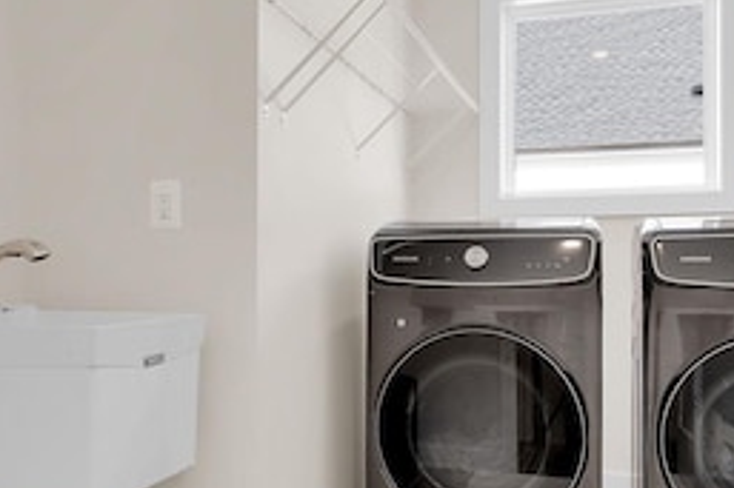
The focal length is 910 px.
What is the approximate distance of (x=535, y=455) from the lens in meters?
2.38

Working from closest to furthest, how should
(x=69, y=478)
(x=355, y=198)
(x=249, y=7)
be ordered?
(x=69, y=478) → (x=249, y=7) → (x=355, y=198)

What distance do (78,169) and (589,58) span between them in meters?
2.20

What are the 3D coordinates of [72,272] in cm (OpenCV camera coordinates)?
(-70, 7, 209)

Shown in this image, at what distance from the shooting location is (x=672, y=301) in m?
2.33

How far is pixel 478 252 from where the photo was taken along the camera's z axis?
238 cm

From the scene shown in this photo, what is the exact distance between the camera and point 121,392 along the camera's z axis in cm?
164

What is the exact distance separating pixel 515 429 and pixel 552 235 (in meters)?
0.51

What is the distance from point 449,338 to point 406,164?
4.19 feet

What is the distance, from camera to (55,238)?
2.10 metres

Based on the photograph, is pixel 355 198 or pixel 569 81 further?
pixel 569 81

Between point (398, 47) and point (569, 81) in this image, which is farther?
point (569, 81)

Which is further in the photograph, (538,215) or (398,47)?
(538,215)

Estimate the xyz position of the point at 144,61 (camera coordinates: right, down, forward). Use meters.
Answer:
(-0.52, -0.42, 2.06)

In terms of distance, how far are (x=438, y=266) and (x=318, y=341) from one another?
0.38 metres

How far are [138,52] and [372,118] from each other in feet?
3.49

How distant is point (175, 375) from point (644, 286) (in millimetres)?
1230

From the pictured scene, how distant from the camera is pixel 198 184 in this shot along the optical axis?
6.59ft

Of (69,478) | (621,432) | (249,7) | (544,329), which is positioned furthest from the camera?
(621,432)

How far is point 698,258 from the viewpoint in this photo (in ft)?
7.63

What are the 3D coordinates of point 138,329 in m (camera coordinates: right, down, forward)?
(-0.44, 0.16, 1.69)

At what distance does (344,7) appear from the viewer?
7.42 ft

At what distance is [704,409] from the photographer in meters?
2.33
